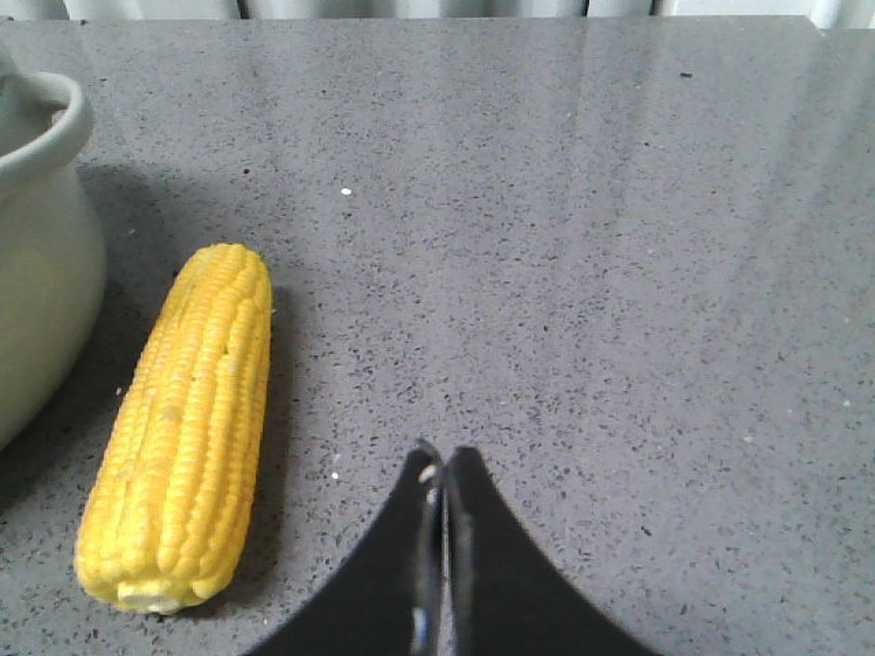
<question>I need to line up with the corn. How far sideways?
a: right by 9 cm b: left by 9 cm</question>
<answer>b</answer>
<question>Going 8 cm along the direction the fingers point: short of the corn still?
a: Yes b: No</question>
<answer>a</answer>
